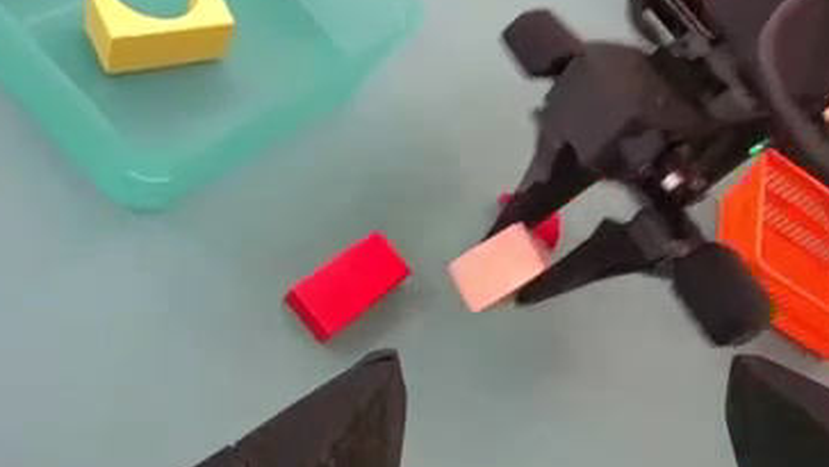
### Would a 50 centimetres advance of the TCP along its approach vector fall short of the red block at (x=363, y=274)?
no

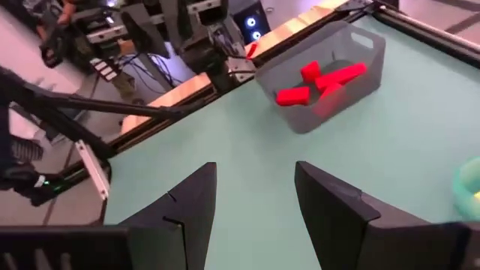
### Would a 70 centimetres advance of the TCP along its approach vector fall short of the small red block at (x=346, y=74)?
no

